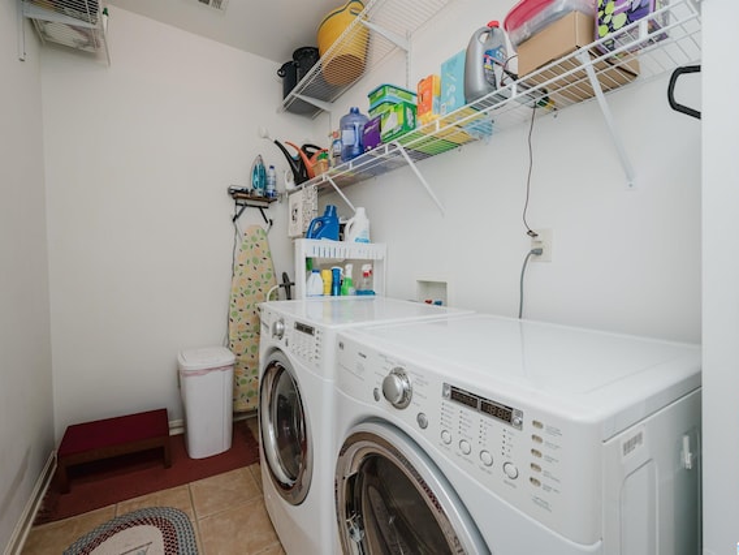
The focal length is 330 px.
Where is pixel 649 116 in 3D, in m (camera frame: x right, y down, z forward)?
(0.83, -0.48, 1.02)

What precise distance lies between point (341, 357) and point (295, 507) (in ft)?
2.12

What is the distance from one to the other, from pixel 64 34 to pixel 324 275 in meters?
1.95

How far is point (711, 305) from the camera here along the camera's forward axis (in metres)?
0.60

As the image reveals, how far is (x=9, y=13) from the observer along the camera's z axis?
1422mm

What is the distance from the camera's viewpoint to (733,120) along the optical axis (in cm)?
58

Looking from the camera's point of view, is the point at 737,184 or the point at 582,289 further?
the point at 582,289

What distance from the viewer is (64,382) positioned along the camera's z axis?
1.91 meters

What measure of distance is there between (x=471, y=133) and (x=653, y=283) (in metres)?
0.85

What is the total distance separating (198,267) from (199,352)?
615 millimetres

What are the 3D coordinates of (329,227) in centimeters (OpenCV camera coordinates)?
(-25, -31, 201)

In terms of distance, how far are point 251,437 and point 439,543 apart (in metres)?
1.88

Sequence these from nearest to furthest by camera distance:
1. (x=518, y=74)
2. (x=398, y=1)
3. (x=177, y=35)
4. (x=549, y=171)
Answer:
1. (x=518, y=74)
2. (x=549, y=171)
3. (x=398, y=1)
4. (x=177, y=35)

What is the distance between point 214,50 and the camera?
237cm

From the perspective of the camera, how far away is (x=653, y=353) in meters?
0.81

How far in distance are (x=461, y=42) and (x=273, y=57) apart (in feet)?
5.56

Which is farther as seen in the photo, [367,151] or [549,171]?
[367,151]

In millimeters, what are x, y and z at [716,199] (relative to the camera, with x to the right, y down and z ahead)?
(591, -133, 592)

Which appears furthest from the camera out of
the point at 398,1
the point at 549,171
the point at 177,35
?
the point at 177,35

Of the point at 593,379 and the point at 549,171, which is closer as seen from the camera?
the point at 593,379

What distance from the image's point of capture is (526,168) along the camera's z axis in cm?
132

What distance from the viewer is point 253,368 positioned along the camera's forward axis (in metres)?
2.44

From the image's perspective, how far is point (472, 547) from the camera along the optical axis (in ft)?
1.80
